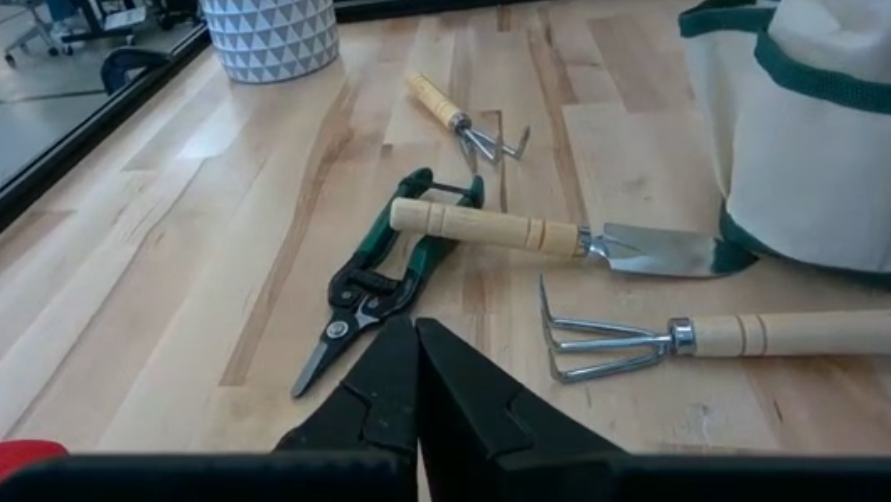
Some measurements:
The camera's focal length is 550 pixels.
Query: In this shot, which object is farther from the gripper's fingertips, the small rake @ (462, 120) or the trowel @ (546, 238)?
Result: the small rake
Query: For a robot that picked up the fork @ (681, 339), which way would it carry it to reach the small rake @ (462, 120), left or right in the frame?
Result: left
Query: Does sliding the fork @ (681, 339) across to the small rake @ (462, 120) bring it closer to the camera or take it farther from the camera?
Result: farther
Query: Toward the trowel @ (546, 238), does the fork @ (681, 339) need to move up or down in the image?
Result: up
